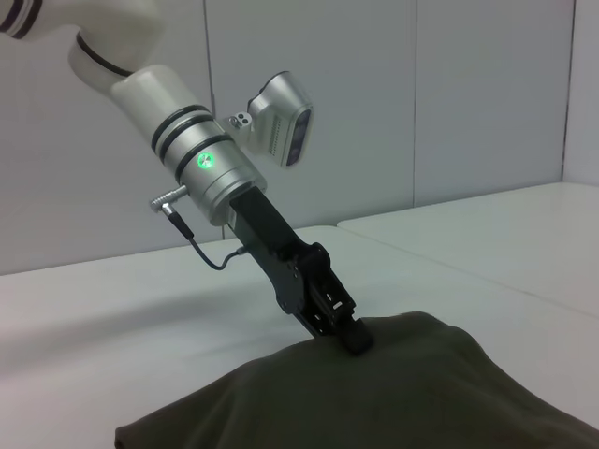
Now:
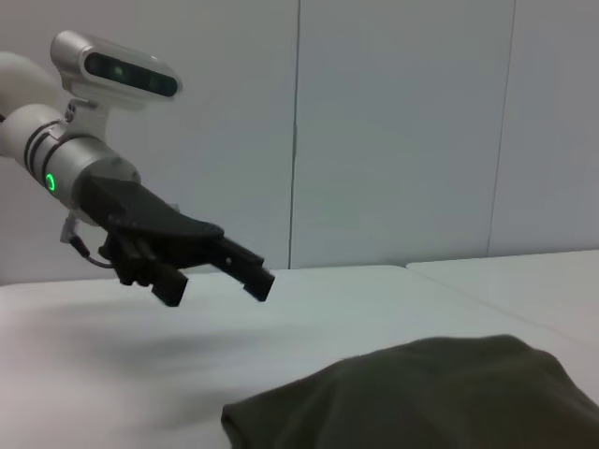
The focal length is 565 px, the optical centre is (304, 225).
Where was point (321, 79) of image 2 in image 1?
[234, 49]
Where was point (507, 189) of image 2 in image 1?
[426, 141]
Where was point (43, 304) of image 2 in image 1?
out of view
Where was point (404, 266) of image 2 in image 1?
[336, 225]
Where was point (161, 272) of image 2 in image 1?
moved
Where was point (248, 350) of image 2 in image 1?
[184, 323]
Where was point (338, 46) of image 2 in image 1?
[247, 14]
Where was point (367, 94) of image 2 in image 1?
[282, 61]
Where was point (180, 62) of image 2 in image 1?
hidden
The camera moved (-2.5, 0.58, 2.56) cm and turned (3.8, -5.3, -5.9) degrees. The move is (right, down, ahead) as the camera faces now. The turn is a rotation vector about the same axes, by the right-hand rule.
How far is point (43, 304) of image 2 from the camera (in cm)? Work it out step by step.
Match in image 1: out of view, so can't triangulate
Estimated depth ≈ 66.6 cm
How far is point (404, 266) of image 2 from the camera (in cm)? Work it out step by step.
Match in image 1: (336, 225)
Lens distortion: small
Without the rotation = (336, 225) rotated by (-3.8, 5.3, 5.9) degrees = (387, 269)
Parallax in x = 387 - 404 = -17 px
Pixels from centre = 387 - 304 = 83 px
Depth = (focal length × move right - pixels from centre × move ahead) / parallax = (565 × (-2.5) - 83 × 2.56) / (-17) = (-1412.5 - 212.48) / (-17) = -1624.98 / (-17) = 95.6 cm
